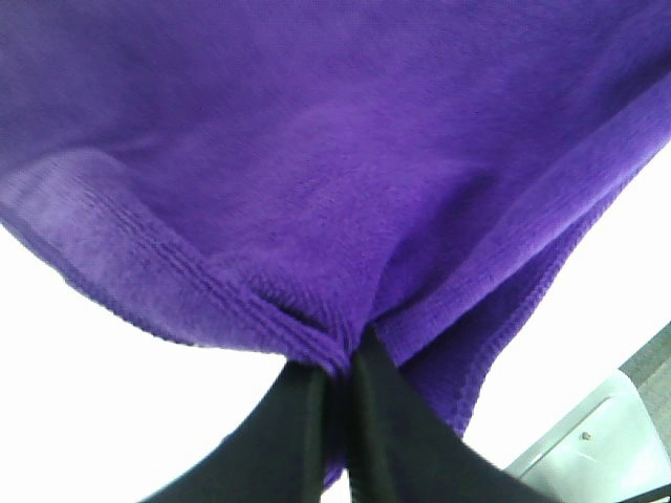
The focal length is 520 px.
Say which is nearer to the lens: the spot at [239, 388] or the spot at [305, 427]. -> The spot at [305, 427].
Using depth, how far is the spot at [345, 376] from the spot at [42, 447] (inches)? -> 8.0 inches.
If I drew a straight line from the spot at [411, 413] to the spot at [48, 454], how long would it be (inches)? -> 8.7 inches.
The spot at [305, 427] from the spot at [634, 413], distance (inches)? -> 13.6 inches.
